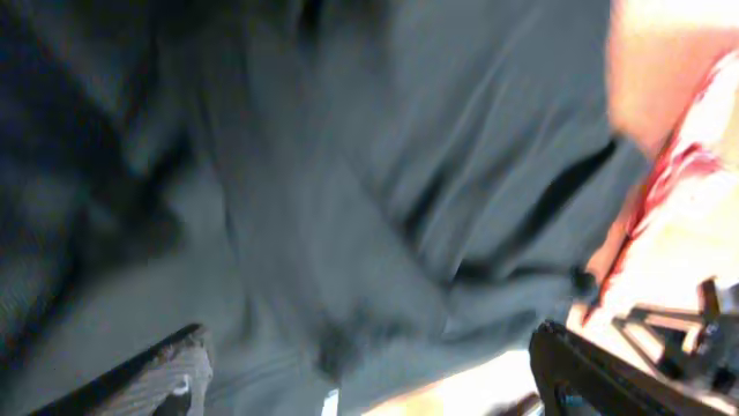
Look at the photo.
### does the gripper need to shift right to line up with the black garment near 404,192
yep

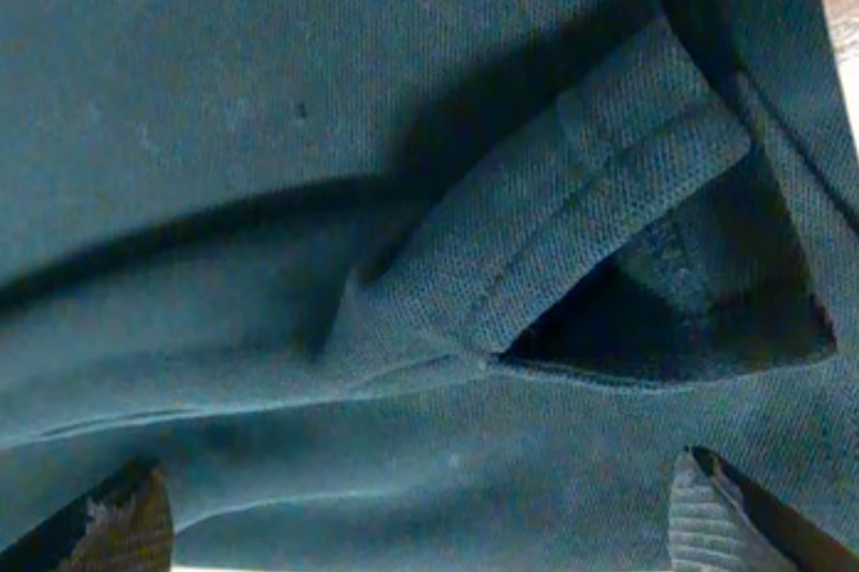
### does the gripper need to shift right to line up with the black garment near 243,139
nope

